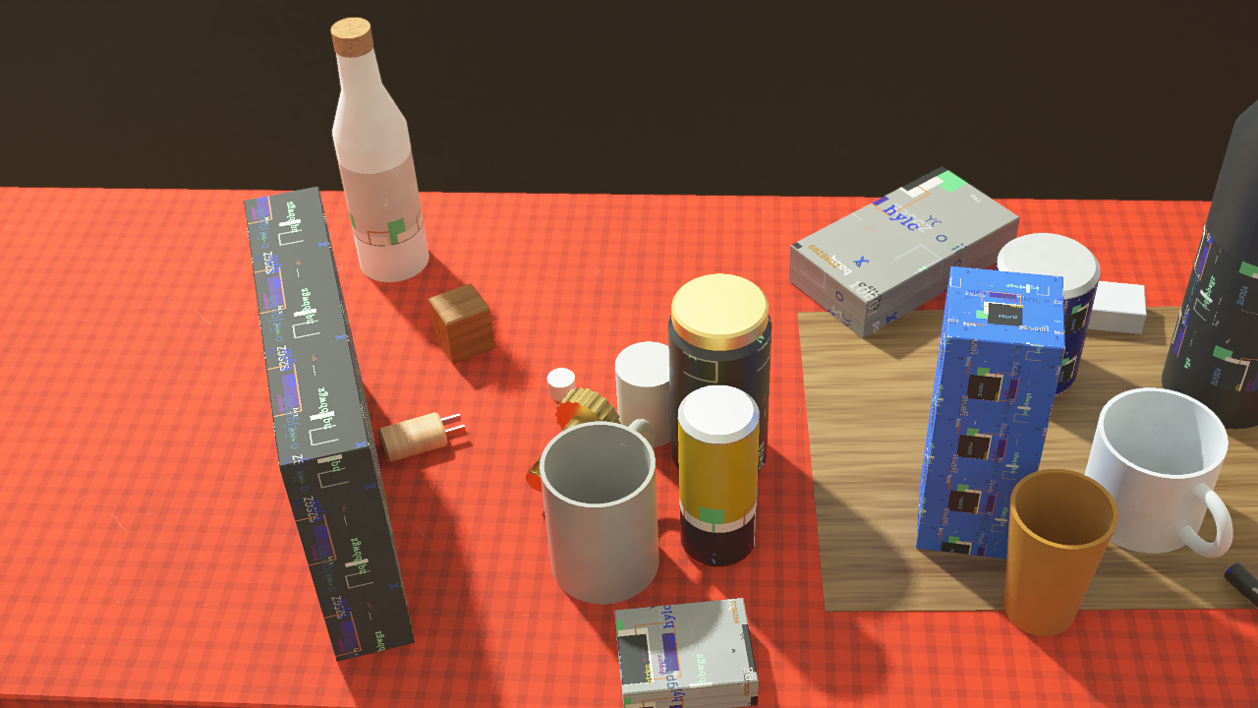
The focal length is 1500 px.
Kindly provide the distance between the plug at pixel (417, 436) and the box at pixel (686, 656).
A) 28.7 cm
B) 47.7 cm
A
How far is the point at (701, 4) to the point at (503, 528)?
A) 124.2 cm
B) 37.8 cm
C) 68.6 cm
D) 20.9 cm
C
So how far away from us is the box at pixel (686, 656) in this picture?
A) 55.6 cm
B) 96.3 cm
B
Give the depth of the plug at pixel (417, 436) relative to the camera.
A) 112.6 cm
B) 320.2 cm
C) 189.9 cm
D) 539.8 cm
A
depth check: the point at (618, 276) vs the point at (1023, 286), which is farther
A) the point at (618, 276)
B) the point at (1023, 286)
A
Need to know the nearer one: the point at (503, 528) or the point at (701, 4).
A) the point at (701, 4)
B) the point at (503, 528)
B
